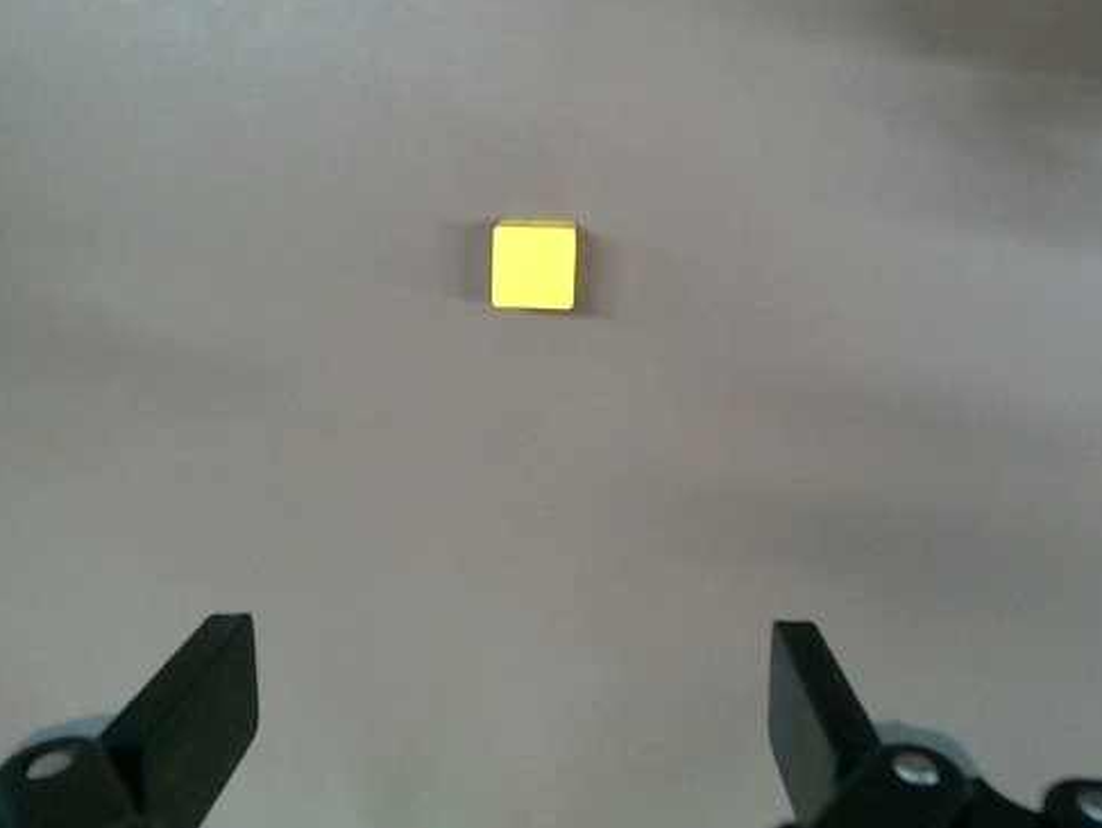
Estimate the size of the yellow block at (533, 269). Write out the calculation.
True size ≈ 5.2 cm
Edge pixels: (533, 221), (533, 307)
Size in the image = 307 - 221 = 86 px
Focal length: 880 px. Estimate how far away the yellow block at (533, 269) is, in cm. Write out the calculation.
Depth = focal length × true size / size in the image = 880 × 5.2 / 86 = 53.2 cm
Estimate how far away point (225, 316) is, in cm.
59.6
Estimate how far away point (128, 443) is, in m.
0.618
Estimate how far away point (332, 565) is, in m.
0.633
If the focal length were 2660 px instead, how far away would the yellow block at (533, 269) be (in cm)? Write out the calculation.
Depth = focal length × true size / size in the image = 2660 × 5.2 / 86 = 160.8 cm
